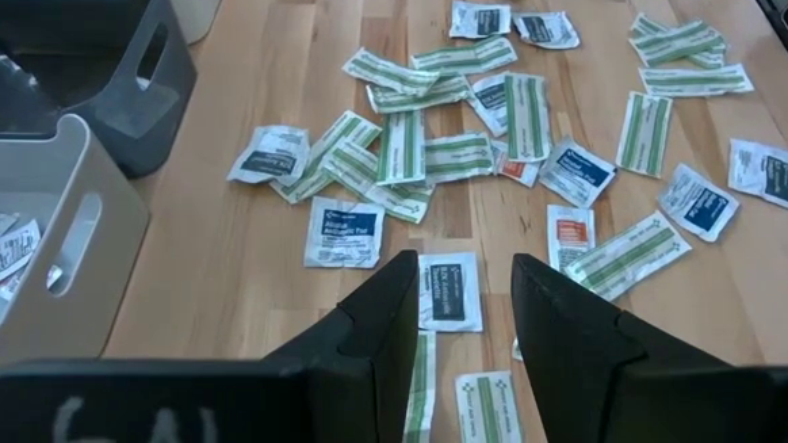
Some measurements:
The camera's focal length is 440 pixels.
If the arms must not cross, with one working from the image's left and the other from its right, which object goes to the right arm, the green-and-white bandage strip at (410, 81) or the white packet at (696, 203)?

the white packet

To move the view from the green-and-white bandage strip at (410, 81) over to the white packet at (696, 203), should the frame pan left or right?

right

